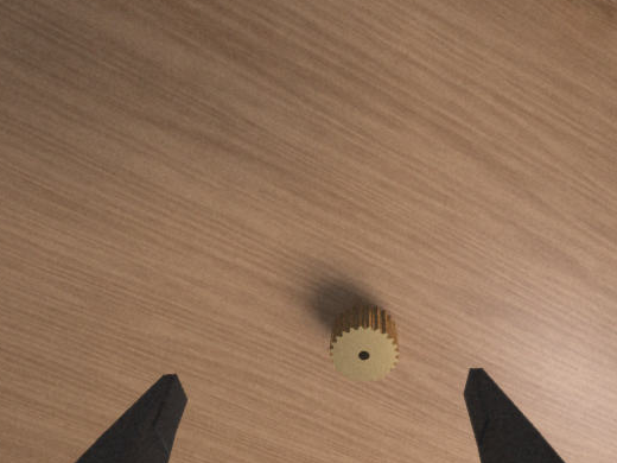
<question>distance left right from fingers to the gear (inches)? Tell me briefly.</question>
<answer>I'd say 0.6 inches right.</answer>
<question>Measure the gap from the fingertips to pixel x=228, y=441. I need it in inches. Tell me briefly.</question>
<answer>Around 6.0 inches, I'd say.</answer>
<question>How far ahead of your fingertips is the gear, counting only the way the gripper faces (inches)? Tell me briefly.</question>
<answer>1.8 inches ahead.</answer>
